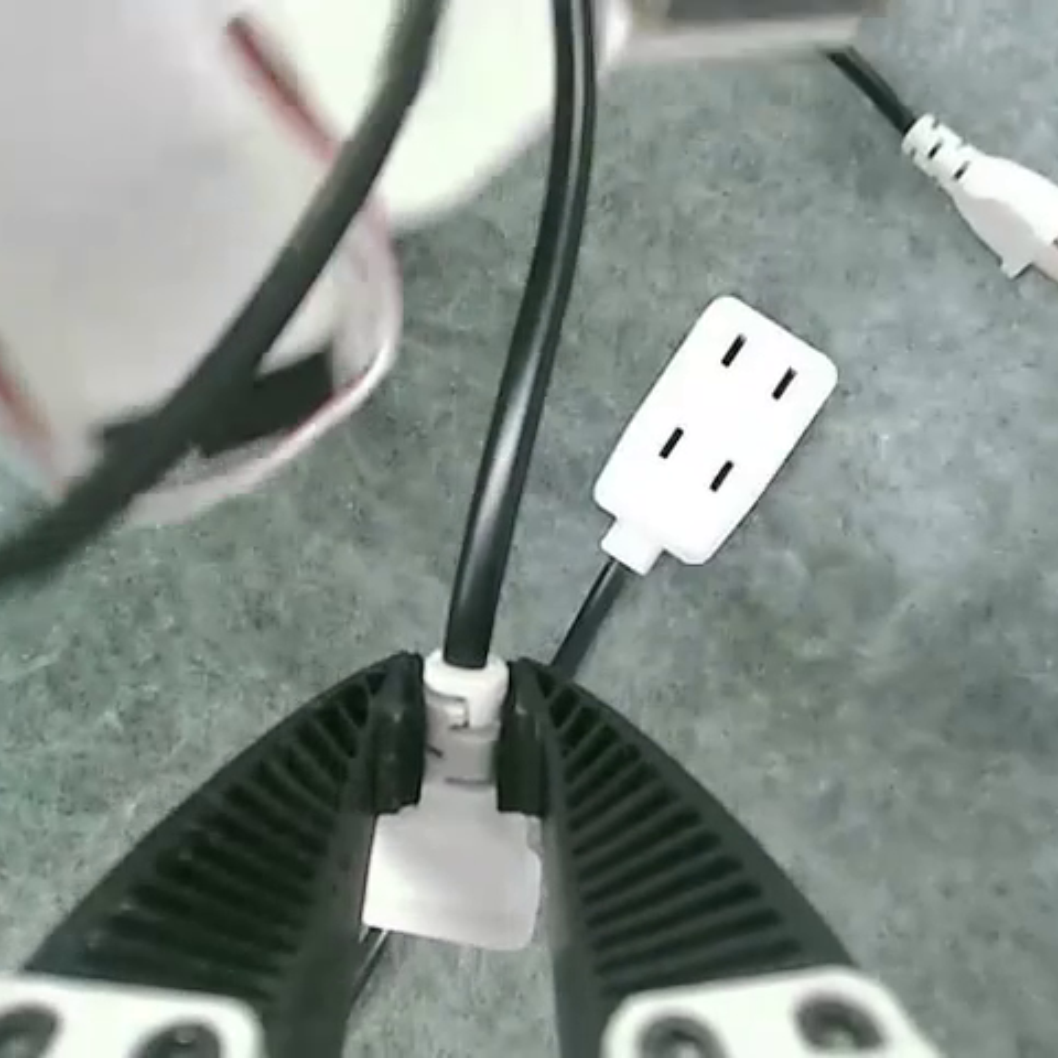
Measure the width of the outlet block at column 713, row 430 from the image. 0.030 m
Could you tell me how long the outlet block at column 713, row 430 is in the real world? 0.057 m
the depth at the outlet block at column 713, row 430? 0.199 m
